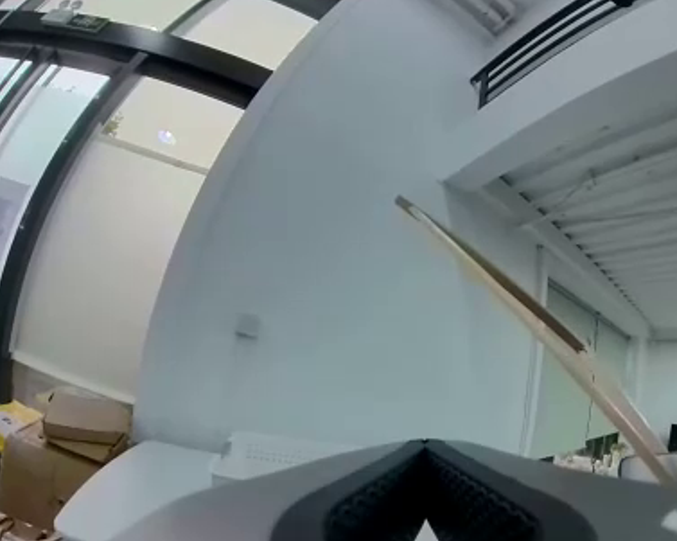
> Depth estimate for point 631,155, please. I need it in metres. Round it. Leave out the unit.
1.1
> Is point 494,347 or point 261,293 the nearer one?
point 261,293
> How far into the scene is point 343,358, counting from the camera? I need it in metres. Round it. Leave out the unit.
1.2
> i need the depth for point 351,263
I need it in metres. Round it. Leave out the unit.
1.4
